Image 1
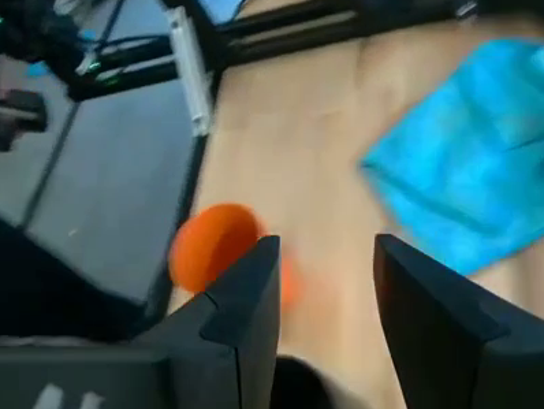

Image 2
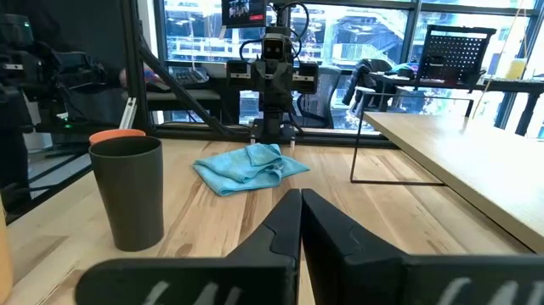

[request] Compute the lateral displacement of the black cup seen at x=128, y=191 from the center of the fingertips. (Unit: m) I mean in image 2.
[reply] Left 0.179 metres
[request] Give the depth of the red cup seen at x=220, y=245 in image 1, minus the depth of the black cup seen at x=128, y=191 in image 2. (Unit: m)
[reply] 0.055 metres
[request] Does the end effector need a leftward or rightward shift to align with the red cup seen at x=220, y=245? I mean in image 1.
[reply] Left
